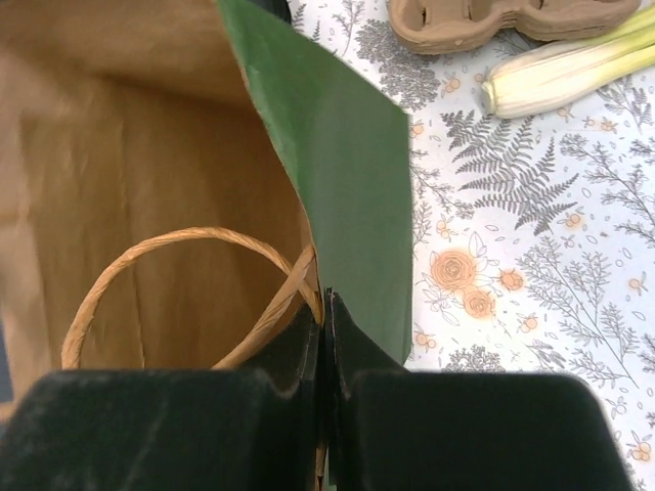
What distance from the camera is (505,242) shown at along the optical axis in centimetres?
39.9

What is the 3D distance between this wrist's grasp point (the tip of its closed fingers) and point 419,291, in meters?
0.286

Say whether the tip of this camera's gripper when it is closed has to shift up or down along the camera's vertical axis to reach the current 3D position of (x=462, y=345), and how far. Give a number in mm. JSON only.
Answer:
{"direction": "down", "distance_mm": 77}

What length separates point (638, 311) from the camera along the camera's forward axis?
14.47 inches

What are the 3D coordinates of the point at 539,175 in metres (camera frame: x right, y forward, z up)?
(0.210, 0.395, 0.074)

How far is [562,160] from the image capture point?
0.390 metres

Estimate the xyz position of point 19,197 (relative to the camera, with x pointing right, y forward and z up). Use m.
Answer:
(-0.129, 0.167, 0.022)

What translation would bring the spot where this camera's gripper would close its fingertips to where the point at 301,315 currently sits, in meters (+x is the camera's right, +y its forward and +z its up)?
(-0.006, -0.031, 0.000)

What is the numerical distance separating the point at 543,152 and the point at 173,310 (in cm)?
36.8

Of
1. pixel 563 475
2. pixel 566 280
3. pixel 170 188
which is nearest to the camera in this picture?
pixel 563 475

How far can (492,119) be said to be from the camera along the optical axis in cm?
40.8

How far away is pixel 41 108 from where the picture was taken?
171mm

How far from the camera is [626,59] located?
13.98 inches

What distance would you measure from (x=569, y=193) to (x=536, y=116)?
84 millimetres

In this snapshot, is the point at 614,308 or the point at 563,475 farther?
the point at 614,308

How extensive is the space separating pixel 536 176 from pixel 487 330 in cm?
16.1

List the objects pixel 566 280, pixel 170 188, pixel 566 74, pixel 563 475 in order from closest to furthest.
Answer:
pixel 563 475, pixel 170 188, pixel 566 74, pixel 566 280

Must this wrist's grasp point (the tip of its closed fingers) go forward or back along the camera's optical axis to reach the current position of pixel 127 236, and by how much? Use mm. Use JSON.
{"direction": "forward", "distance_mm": 57}

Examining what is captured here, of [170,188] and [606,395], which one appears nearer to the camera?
[170,188]

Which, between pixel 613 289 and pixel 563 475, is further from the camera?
pixel 613 289

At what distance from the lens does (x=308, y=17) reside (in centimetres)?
46.5

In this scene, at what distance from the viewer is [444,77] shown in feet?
1.387

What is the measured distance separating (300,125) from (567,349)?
371 millimetres

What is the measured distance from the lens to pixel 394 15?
0.377 meters

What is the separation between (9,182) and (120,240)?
52 mm

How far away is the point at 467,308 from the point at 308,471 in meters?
0.365

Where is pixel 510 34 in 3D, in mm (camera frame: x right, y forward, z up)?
(186, 407, 221)
